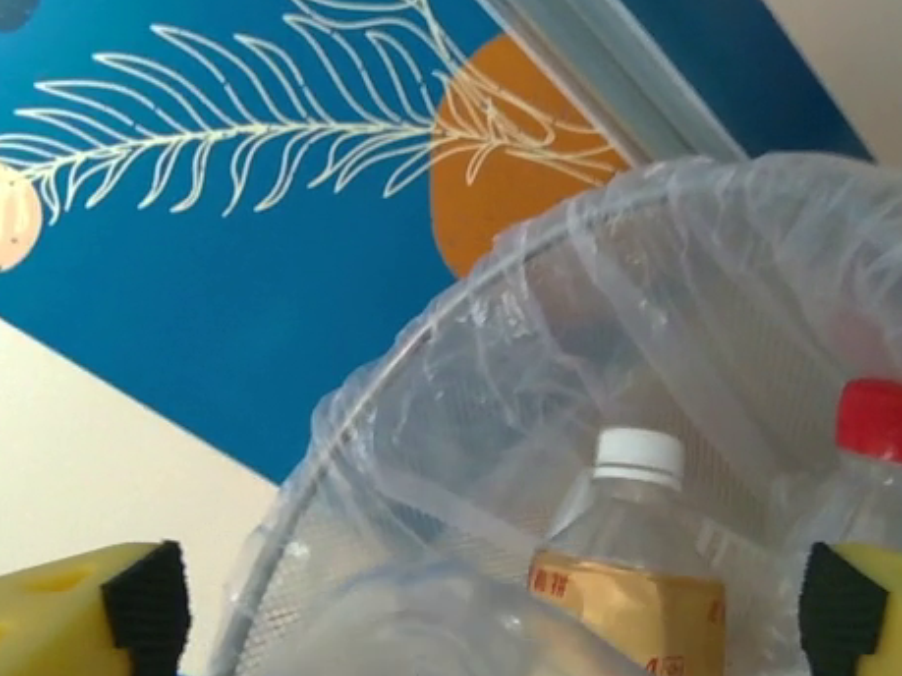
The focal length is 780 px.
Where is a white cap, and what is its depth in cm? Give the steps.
Pixel: (631, 454)
Opposite edges: (598, 450), (682, 462)
Apparent span = sqrt((682 - 598)**2 + (462 - 450)**2) = 85 px
Real span ~ 2.8 cm
Distance from the camera = focal length * real span / apparent span = 780 * 2.8 / 85 = 25.7 cm
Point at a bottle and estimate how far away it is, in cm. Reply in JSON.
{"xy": [621, 564], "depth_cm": 23.7}
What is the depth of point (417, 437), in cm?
31.7
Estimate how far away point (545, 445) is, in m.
0.329
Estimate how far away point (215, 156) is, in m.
0.349
